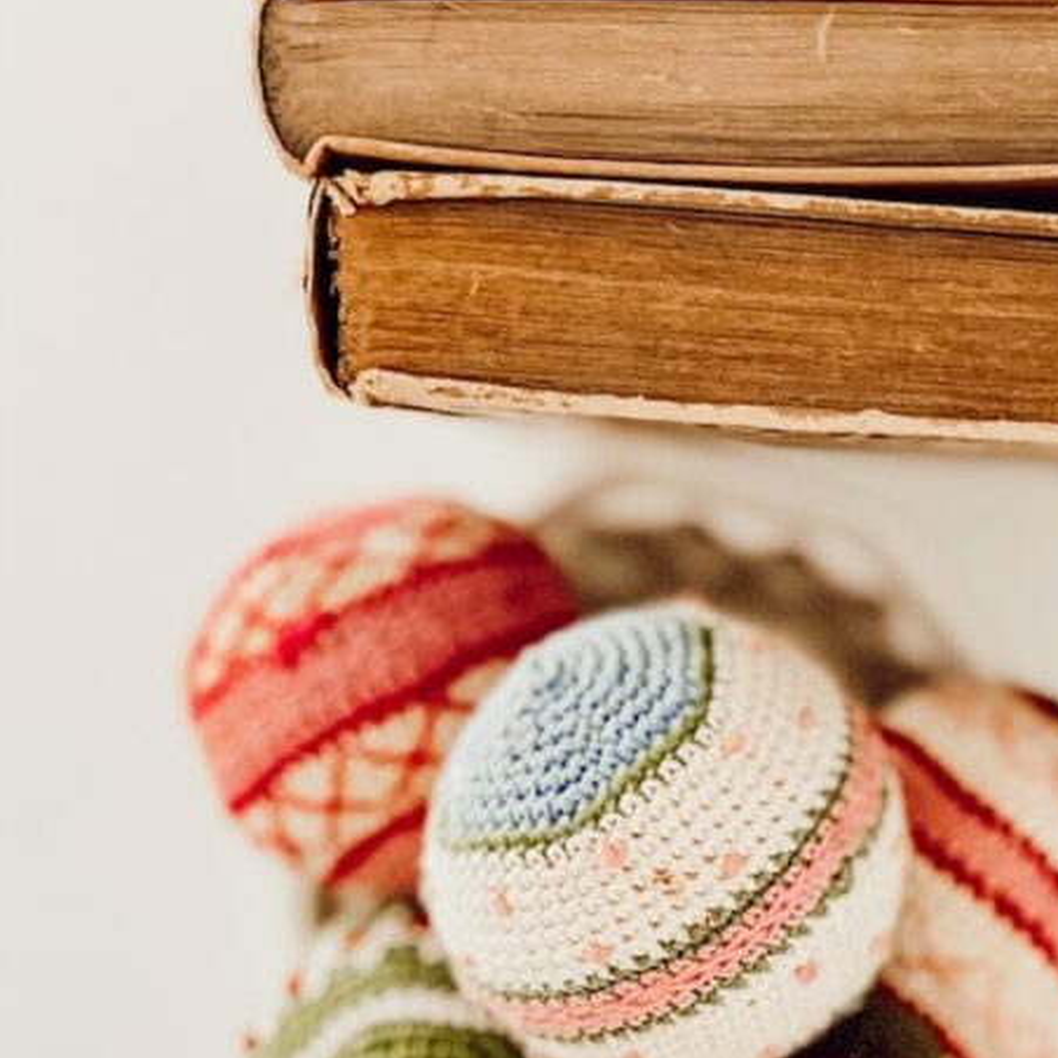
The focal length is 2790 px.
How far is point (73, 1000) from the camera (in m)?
0.467
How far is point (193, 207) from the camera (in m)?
0.475
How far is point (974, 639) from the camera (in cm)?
48.4
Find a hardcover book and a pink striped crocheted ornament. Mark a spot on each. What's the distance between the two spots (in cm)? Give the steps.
Hardcover book: pixel (841, 315), depth ≈ 36.8 cm
Pink striped crocheted ornament: pixel (665, 848), depth ≈ 37.1 cm
Gap across the image ≈ 7.5 cm
Depth gap = 37.1 - 36.8 = 0.3 cm
Total distance = sqrt(gap across the image^2 + depth gap^2) = sqrt(7.5^2 + 0.3^2) = 7.5 cm
